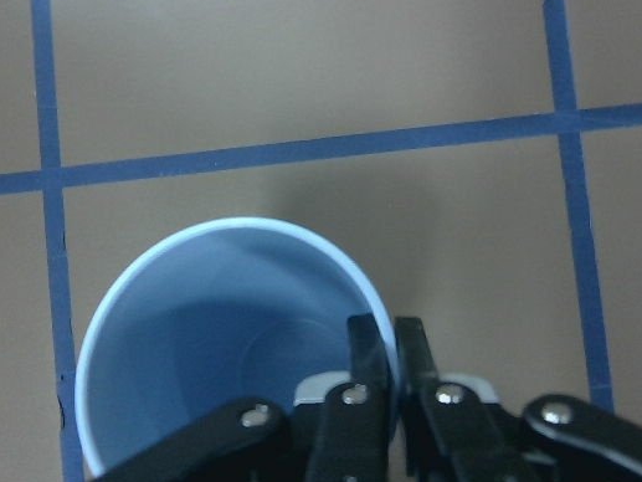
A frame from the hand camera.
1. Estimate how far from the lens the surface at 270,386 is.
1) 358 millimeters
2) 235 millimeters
2
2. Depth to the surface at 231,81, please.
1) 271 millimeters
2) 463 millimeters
1
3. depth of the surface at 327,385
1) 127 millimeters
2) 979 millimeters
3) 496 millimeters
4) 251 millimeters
1
